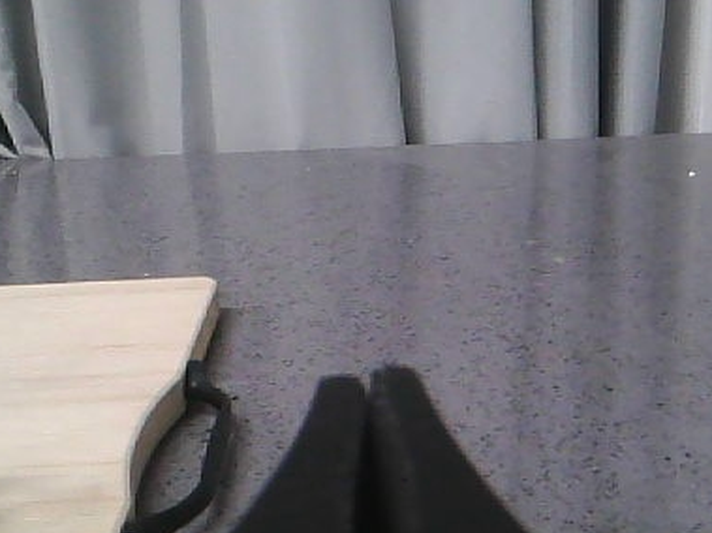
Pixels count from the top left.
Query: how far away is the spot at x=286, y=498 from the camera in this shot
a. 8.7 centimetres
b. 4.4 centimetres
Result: a
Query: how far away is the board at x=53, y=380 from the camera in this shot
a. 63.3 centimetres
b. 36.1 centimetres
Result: b
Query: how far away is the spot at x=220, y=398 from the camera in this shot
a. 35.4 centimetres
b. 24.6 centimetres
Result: a
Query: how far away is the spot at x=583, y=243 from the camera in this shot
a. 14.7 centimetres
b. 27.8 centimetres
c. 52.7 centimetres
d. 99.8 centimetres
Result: c
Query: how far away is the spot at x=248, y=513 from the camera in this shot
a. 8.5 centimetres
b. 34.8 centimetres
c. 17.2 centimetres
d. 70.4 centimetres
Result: a
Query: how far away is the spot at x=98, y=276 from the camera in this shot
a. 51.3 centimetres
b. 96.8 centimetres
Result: a
